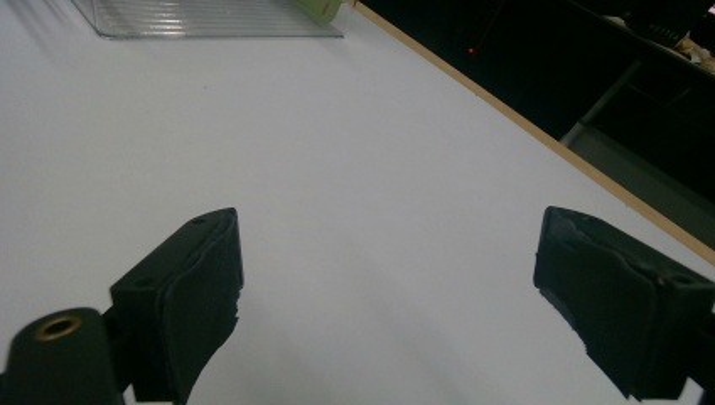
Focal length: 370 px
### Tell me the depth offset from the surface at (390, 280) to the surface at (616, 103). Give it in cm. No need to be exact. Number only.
125

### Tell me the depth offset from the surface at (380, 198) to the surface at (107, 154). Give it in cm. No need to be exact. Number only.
-5

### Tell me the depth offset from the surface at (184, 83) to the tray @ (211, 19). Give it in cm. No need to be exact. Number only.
8

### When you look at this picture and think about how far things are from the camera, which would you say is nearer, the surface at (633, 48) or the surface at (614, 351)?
surface at (614, 351)

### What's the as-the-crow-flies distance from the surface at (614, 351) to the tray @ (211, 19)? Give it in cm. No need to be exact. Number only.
38

